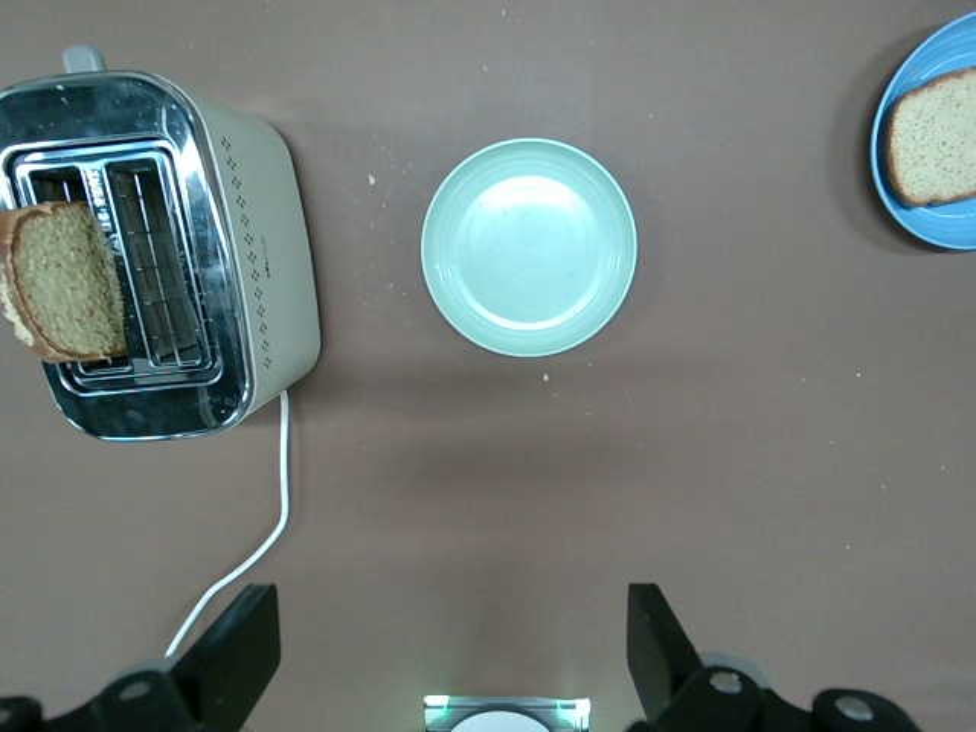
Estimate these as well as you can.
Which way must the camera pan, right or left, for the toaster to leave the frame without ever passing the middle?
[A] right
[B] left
A

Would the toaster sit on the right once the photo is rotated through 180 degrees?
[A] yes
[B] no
A

